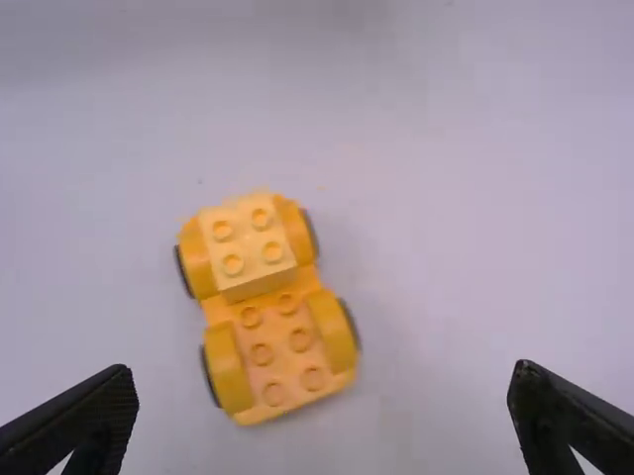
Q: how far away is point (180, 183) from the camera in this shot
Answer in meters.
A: Approx. 0.21 m.
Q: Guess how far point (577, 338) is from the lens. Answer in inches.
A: Approx. 7 in.
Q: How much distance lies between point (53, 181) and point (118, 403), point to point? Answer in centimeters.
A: Approx. 17 cm.
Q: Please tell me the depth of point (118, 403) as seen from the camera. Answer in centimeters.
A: Approx. 9 cm.
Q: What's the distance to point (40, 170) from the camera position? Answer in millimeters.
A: Approx. 214 mm.
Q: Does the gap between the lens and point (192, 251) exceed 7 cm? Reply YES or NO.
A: YES.
